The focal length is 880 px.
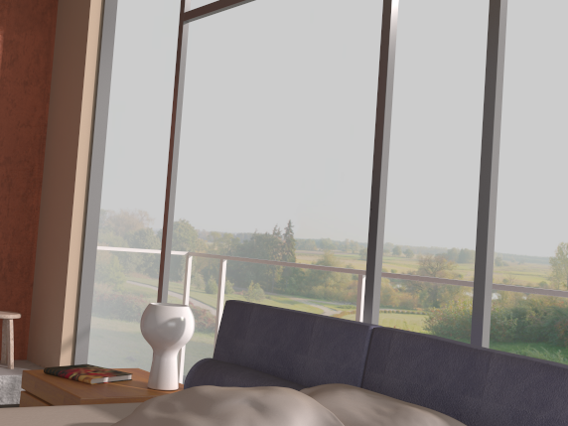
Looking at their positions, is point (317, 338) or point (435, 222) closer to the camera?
point (317, 338)

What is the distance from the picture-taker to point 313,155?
22.4 m

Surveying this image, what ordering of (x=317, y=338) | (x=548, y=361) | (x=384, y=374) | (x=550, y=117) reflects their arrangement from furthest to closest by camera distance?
(x=550, y=117) → (x=317, y=338) → (x=384, y=374) → (x=548, y=361)

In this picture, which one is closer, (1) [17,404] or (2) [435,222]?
(1) [17,404]

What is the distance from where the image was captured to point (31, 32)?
5904mm

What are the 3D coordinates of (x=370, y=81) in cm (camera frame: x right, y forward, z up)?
(219, 2242, 332)

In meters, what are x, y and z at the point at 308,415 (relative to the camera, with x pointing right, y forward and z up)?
(0.06, 2.31, -0.52)

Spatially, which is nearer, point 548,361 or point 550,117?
point 548,361

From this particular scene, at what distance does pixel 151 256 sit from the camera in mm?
22543

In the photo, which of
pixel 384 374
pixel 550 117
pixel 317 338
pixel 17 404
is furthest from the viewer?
pixel 550 117

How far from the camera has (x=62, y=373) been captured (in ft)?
11.9

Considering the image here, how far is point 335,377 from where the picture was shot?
283 centimetres

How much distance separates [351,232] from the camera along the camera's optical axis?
73.1 feet

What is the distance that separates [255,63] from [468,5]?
5.52 m

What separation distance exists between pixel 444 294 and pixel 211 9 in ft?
60.1

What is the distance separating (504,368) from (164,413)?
3.07ft

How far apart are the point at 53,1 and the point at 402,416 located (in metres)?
4.63

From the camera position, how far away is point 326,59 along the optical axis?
73.8 ft

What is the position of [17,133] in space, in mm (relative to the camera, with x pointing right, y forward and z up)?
(-1810, 5859, 539)

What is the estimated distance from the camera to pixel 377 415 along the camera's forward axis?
2309 millimetres

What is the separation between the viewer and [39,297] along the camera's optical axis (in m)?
5.84

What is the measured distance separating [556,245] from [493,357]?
809 inches

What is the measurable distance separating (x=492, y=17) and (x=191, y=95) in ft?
65.5
